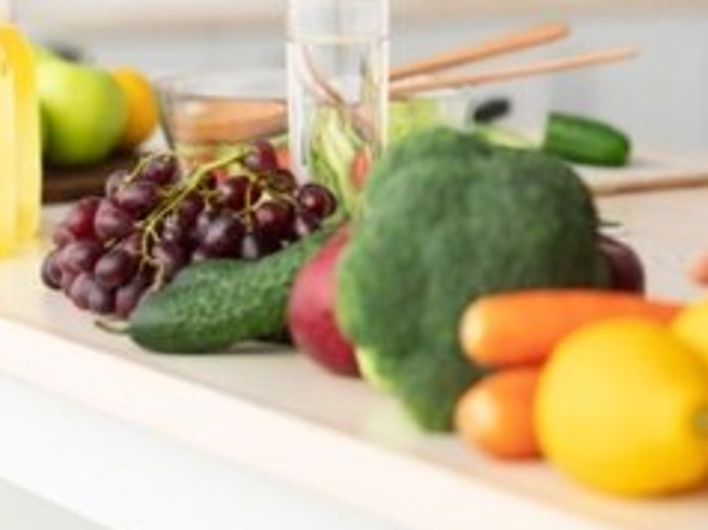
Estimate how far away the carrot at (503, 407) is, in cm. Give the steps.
Edges: (508, 368), (508, 462)
Actual size ≈ 4.3 cm
Size in pixels = 462 - 368 = 94 px
Focal length ≈ 2620 px
Distance = focal length × actual size / size in pixels = 2620 × 4.3 / 94 = 119.9 cm
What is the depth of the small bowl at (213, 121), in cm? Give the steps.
Edges: (160, 114), (286, 114)
Actual size ≈ 9.9 cm
Size in pixels = 286 - 160 = 126 px
Distance = focal length × actual size / size in pixels = 2620 × 9.9 / 126 = 205.9 cm
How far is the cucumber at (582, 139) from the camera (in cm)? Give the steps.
Edges: (543, 131), (632, 153)
Actual size ≈ 8.3 cm
Size in pixels = √((632 - 543)² + (153 - 131)²) = 92 px
Distance = focal length × actual size / size in pixels = 2620 × 8.3 / 92 = 236.4 cm
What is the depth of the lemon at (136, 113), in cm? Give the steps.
Edges: (121, 66), (135, 150)
Actual size ≈ 7.6 cm
Size in pixels = √((135 - 121)² + (150 - 66)²) = 85 px
Distance = focal length × actual size / size in pixels = 2620 × 7.6 / 85 = 234.3 cm
